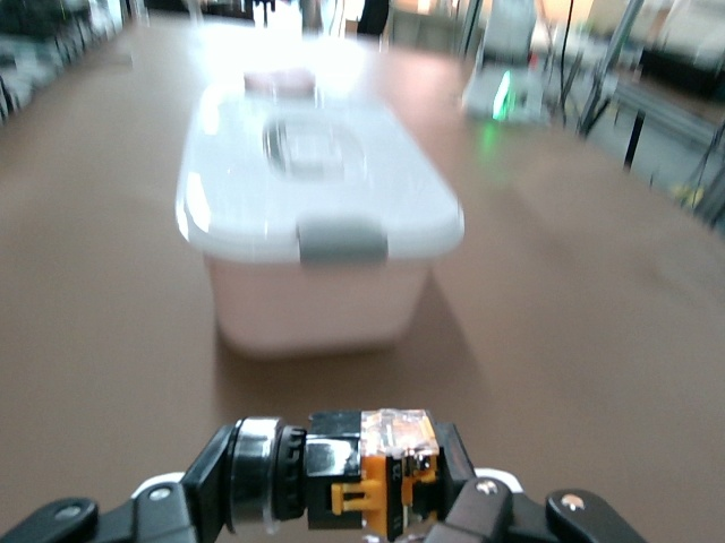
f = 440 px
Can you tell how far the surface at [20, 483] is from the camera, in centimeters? 31 centimeters from the camera.
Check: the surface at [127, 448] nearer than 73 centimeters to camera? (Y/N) Y.
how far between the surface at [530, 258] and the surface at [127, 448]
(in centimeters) 53 centimeters or so.
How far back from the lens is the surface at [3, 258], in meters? Its depth is about 0.48 meters.
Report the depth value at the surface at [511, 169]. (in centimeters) It's about 86 centimeters away.
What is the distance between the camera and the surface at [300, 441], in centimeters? Roughly 13 centimeters.
